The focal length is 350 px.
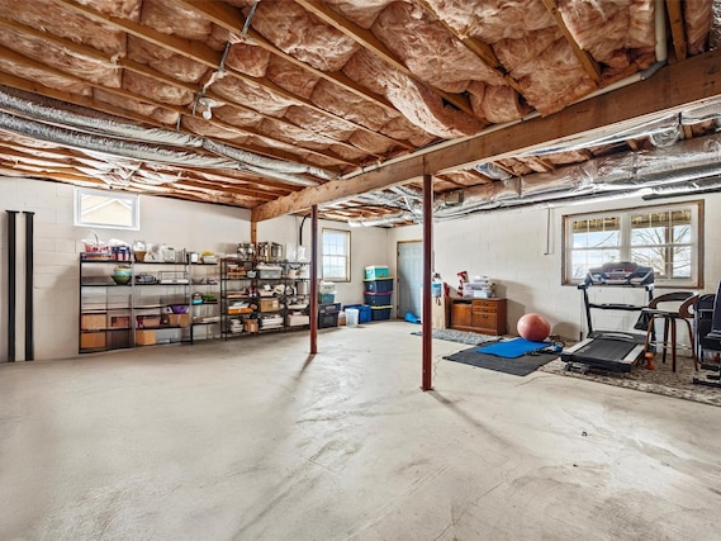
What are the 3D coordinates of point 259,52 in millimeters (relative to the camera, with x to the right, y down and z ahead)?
(-659, -1414, 2289)

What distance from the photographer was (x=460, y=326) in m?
7.72

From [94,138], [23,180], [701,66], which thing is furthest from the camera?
[23,180]

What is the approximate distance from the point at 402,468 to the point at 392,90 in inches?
103

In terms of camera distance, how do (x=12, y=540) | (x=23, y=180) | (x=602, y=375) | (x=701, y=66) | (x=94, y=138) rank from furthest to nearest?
(x=23, y=180), (x=602, y=375), (x=94, y=138), (x=701, y=66), (x=12, y=540)

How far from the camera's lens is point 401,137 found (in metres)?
3.49

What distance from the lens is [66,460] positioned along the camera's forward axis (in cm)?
228

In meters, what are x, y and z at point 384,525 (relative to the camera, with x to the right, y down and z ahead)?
(0.12, 1.24, 1.73)

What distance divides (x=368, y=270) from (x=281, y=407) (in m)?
6.33

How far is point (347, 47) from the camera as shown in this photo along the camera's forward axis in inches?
87.0

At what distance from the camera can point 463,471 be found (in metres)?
2.19

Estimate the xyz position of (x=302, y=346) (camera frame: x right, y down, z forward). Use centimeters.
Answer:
(-97, 126, 584)

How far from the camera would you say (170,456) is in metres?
2.34

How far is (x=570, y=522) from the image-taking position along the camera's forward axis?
69.5 inches

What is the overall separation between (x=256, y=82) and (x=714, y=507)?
3719 mm

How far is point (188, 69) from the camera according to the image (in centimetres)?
244

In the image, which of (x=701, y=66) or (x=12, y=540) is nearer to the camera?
(x=12, y=540)

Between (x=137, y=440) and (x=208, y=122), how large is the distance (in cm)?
268

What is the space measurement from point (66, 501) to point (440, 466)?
2.12m

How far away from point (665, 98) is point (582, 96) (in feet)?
1.56

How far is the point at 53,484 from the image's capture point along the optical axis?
2.03m

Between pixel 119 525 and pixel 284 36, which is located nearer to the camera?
pixel 119 525

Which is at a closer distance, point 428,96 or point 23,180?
point 428,96
